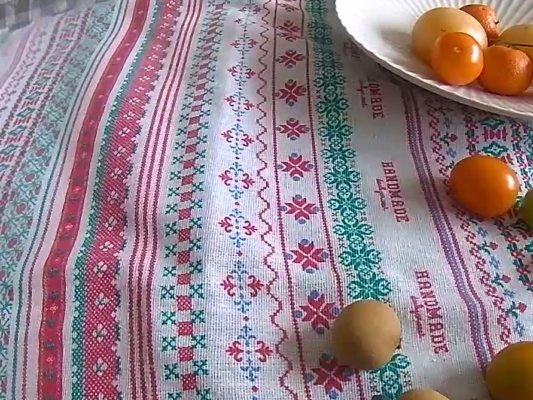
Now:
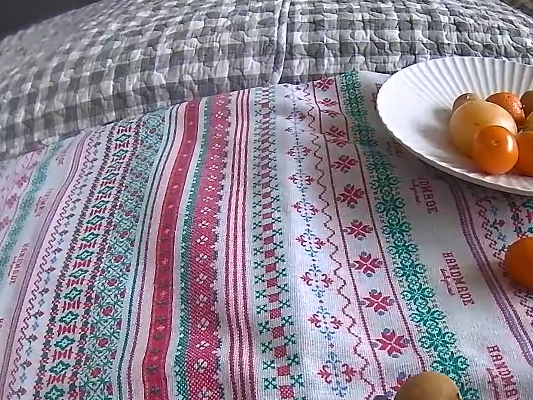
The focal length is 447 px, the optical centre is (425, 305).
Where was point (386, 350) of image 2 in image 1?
[300, 263]
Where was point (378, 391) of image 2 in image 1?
[285, 311]
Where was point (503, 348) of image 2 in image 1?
[433, 274]
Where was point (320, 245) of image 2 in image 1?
[247, 142]
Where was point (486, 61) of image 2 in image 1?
out of view
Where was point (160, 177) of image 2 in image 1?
[96, 67]
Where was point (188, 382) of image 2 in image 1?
[86, 288]
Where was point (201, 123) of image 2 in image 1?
[151, 12]
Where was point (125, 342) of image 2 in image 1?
[32, 242]
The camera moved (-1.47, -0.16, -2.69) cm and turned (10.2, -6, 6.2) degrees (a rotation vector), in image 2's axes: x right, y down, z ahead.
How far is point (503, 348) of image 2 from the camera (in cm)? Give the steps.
Match in image 1: (433, 274)
Lens distortion: small
With the camera's turn undone = (433, 274) rotated by (-10.2, 6, -6.2) degrees = (481, 351)
Parallax in x = 481 - 503 = -22 px
Pixels from centre = 481 - 425 = 56 px
Depth = (focal length · move right - pixels from centre · move ahead) / parallax = (447 · (-1.47) - 56 · (-2.69)) / (-22) = (-657.09 - (-150.64)) / (-22) = -506.45 / (-22) = 23.0 cm
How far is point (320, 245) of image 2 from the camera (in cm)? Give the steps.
Match in image 1: (247, 142)
Lens distortion: too large to triangulate
Estimated depth ≈ 25.7 cm
